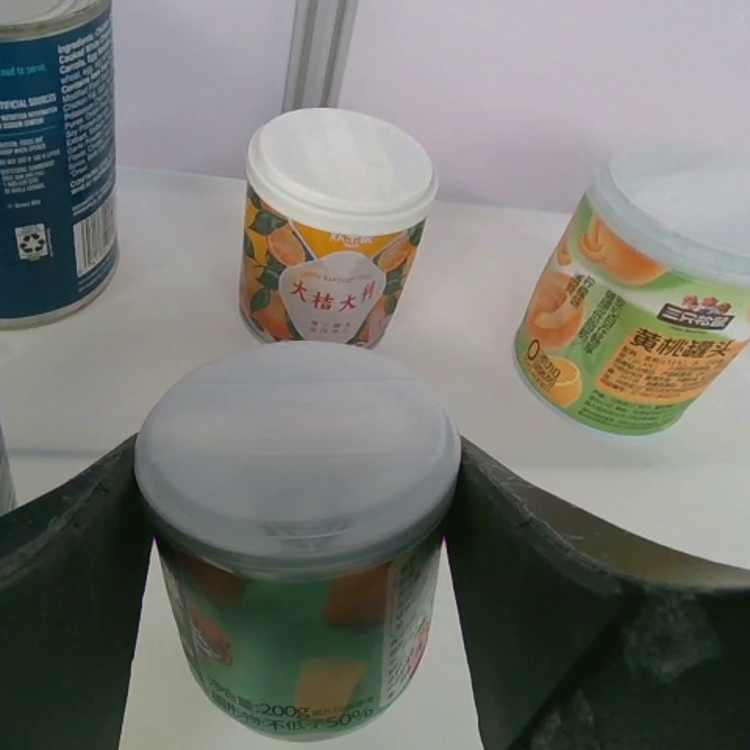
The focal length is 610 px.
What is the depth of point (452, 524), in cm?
13.2
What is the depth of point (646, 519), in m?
0.208
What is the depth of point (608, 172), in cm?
20.0
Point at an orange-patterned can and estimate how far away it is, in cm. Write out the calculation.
Position in the image: (342, 186)
Edges: (245, 222), (420, 232)
Span in pixels = sqrt((420 - 245)^2 + (232 - 222)^2) = 175 px
Actual span: about 6.1 cm
Depth = focal length * actual span / span in pixels = 610 * 6.1 / 175 = 21.3 cm
